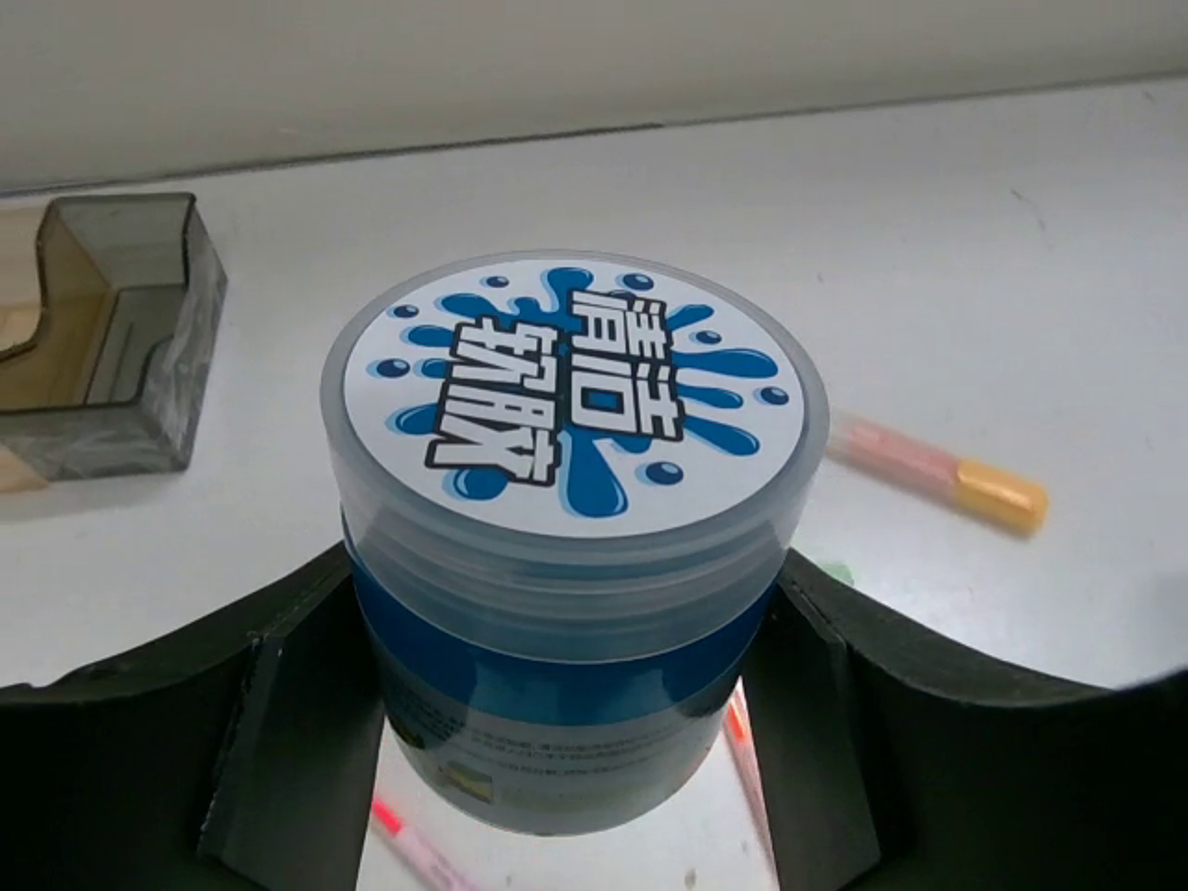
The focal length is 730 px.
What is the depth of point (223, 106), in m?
0.529
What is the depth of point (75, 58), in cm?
49.2
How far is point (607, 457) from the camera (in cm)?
8.1
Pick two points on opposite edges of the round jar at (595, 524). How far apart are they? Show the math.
Real size: about 8.7 cm
Edge pixels: (545, 251), (649, 808)
Size in the image = sqrt((649 - 545)^2 + (808 - 251)^2) = 567 px
